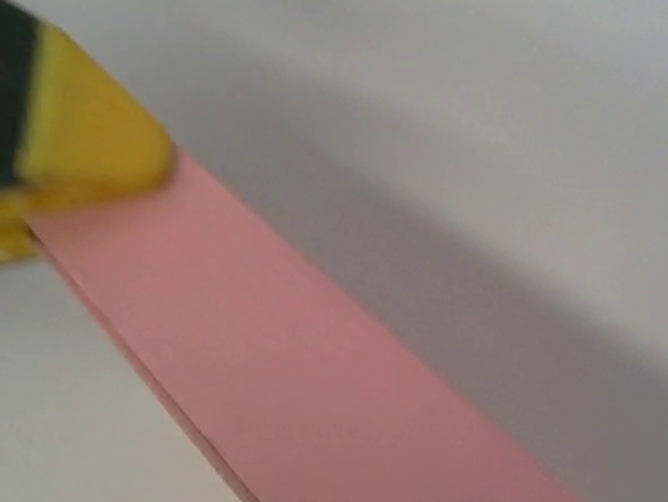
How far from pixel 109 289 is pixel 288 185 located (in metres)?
0.148

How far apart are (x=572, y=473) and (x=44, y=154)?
0.163m

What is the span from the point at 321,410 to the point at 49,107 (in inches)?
3.39

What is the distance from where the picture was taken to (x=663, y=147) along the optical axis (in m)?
0.248

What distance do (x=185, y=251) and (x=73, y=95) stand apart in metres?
0.041

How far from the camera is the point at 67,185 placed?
15.6cm

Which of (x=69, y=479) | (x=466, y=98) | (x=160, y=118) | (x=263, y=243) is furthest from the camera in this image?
(x=160, y=118)

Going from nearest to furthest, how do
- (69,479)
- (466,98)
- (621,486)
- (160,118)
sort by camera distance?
(621,486), (69,479), (466,98), (160,118)

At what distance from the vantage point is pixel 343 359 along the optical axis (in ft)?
0.420

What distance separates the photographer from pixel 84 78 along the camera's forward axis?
0.160 metres

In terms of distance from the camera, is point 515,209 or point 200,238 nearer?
point 200,238

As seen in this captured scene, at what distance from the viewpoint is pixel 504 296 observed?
23.7 centimetres

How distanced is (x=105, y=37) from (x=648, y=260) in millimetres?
290

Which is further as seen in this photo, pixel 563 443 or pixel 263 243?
pixel 563 443

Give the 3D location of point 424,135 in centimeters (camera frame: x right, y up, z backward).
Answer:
(3.6, 4.5, -28.3)

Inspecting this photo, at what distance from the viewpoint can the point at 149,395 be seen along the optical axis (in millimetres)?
251

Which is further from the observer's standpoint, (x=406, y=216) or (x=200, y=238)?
(x=406, y=216)

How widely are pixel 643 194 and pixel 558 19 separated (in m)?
0.092

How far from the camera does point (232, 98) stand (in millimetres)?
327

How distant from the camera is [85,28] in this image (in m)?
0.389

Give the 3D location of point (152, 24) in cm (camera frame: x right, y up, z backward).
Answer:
(-9.1, 11.3, -37.4)

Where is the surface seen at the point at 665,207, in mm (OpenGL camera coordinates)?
(112, 15, -236)

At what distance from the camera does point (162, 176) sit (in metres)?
0.171
